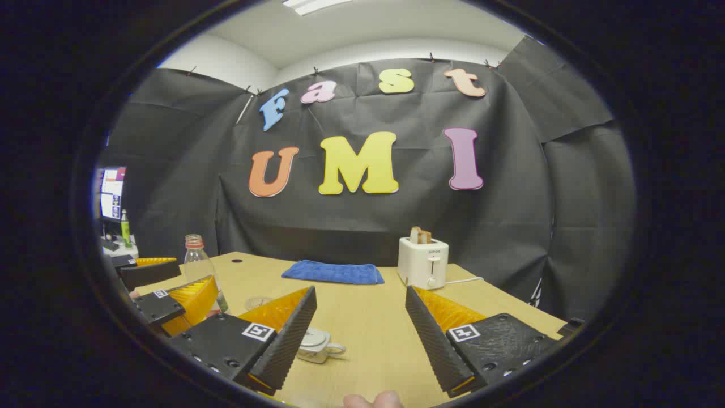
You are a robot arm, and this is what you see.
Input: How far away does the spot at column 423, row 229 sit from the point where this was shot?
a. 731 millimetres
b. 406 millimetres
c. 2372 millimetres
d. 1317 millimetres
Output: a
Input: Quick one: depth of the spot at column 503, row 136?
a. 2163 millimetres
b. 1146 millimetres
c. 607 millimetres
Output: c
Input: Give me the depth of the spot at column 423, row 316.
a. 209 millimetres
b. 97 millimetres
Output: b
